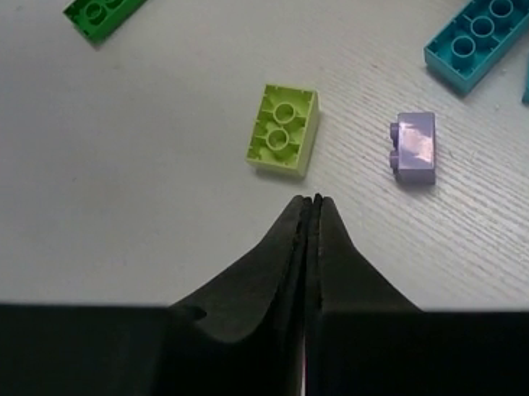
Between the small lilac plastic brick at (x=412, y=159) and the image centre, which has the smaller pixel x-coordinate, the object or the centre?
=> the centre
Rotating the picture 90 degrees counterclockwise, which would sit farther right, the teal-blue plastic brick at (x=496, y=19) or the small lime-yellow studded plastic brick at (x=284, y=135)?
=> the small lime-yellow studded plastic brick
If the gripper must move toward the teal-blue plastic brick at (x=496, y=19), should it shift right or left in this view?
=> right
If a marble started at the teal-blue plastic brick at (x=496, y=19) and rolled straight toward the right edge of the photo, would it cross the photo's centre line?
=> no
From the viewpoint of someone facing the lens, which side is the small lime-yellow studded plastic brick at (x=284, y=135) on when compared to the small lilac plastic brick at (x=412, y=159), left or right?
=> right
